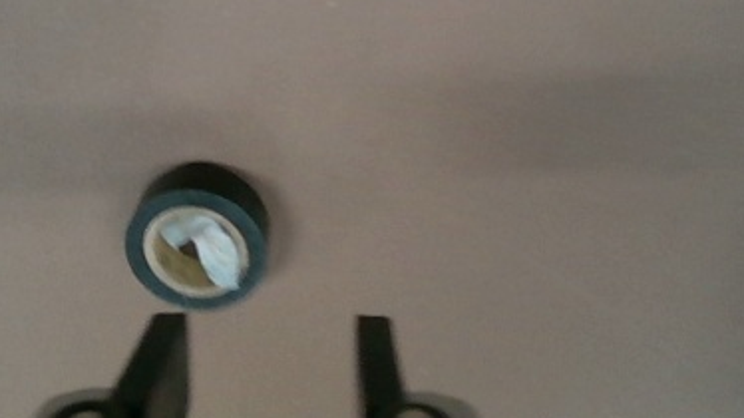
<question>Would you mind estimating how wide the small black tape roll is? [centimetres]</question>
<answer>5.0cm.</answer>
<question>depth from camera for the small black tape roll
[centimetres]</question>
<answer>26.8cm.</answer>
